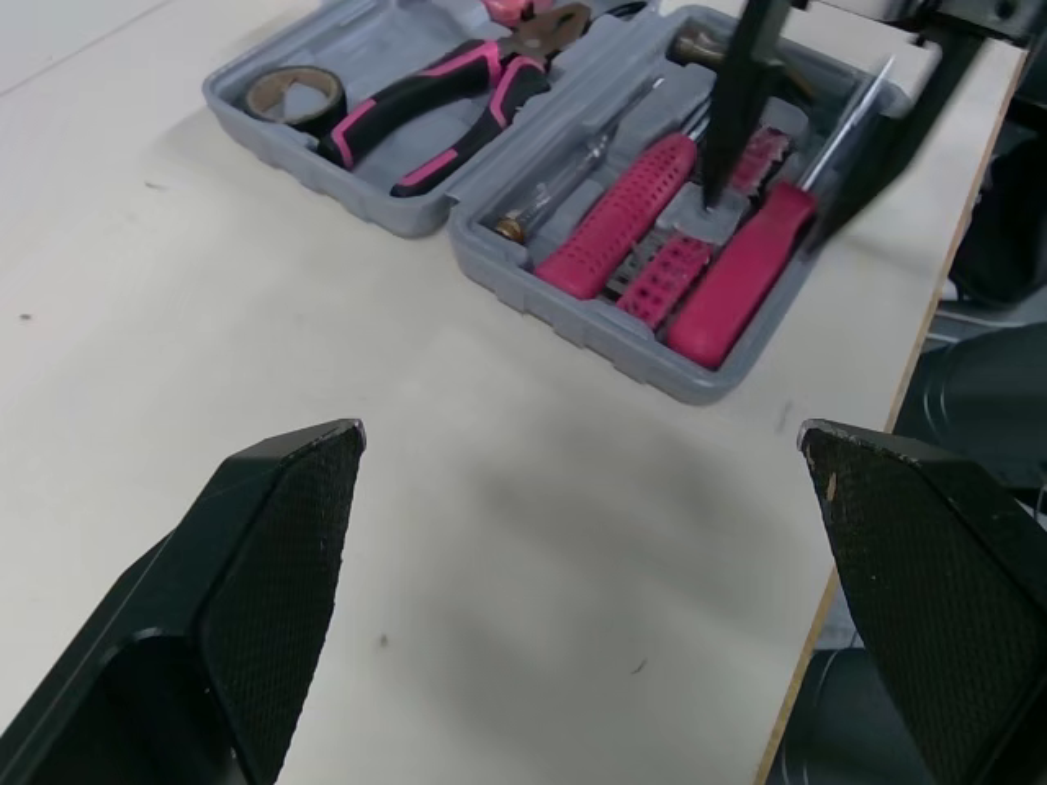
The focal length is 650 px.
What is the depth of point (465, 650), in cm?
18.1
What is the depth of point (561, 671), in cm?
18.0
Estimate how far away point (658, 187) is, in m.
0.26
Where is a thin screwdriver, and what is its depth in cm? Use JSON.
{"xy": [714, 318], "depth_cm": 22.4}
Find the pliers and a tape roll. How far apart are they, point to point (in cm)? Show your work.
Pliers: at (511, 66), depth ≈ 28.6 cm
Tape roll: at (267, 97), depth ≈ 27.6 cm
Offset across the image ≈ 10.7 cm
Depth offset = 28.6 − 27.6 = 1.0 cm
Distance = √(offset across the image² + depth offset²) = √(10.7² + 1.0²) = 10.7 cm
